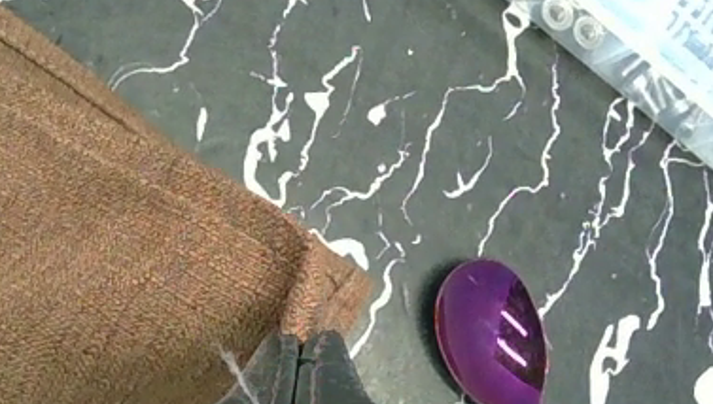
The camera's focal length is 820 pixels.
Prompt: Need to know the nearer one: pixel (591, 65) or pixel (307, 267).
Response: It's pixel (307, 267).

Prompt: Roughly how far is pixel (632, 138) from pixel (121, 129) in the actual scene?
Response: About 189 millimeters, straight-line.

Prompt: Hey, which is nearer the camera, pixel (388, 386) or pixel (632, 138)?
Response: It looks like pixel (388, 386) is nearer.

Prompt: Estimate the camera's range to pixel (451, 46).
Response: 294 millimeters, roughly.

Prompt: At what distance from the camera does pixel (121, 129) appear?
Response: Roughly 237 millimeters from the viewpoint.

